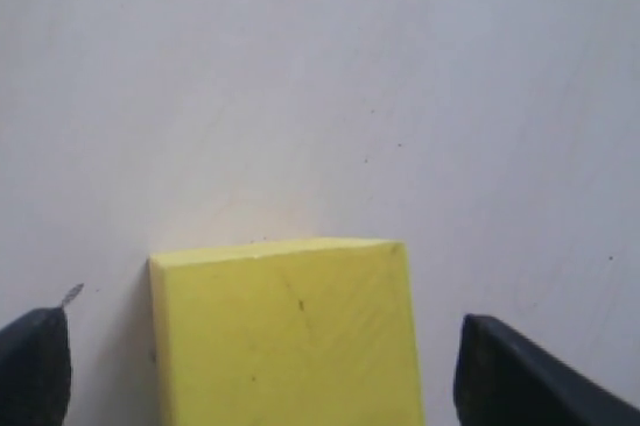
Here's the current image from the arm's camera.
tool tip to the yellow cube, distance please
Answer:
1.6 cm
